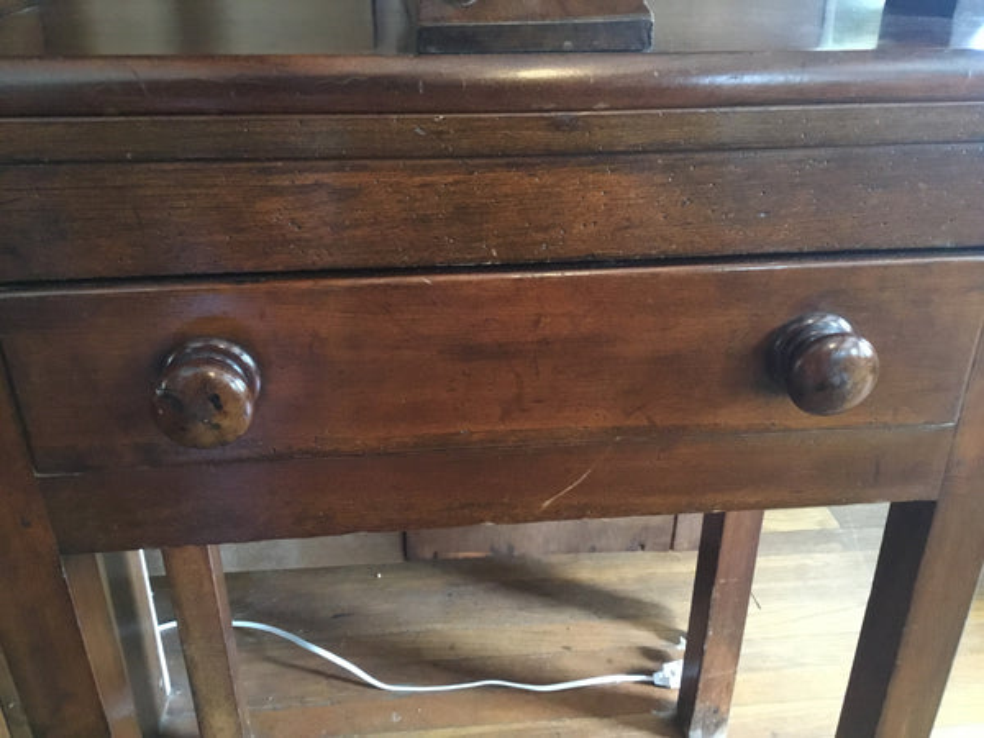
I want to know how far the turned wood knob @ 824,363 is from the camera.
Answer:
61.9 cm
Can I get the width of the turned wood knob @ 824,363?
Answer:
4.3 cm
